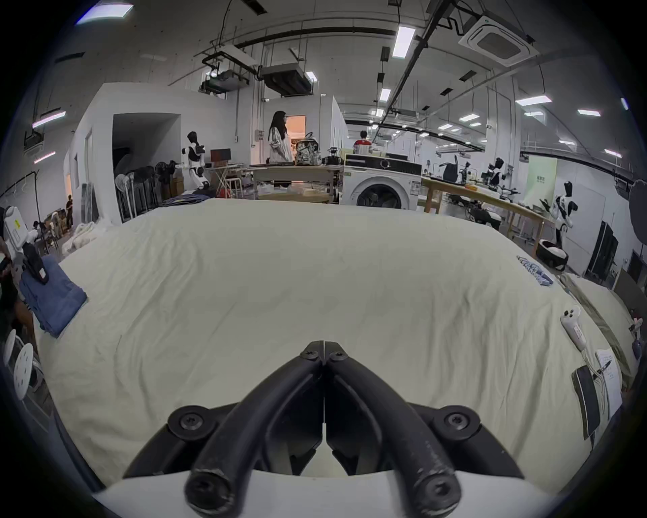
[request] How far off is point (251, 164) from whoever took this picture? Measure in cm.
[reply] I'd estimate 536.1 cm.
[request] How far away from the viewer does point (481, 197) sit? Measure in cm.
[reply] About 117.5 cm from the camera.
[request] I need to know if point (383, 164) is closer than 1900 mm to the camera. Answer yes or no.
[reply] yes
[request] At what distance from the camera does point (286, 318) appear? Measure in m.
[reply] Point (286, 318) sits about 0.271 m away.
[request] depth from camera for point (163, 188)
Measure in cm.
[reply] The depth is 333.7 cm.
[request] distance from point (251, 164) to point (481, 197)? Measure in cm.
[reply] I get 606.5 cm.
